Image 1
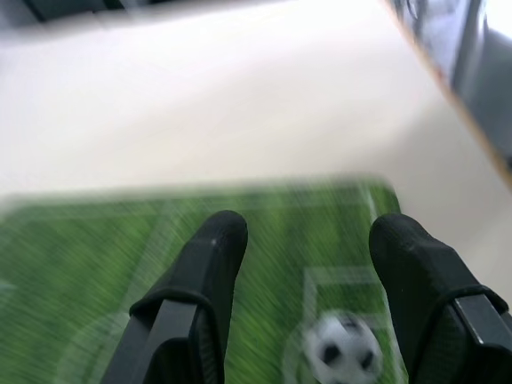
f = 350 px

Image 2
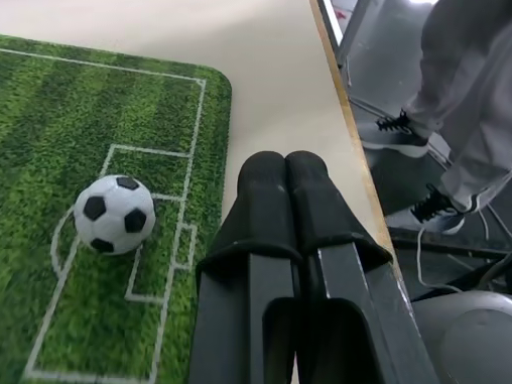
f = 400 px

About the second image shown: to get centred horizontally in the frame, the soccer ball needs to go right.
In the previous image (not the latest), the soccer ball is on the right.
